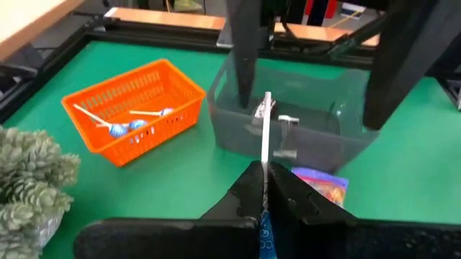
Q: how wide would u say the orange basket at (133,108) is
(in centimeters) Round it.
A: Around 15 cm.
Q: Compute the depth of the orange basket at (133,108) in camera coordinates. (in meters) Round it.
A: Around 0.36 m.
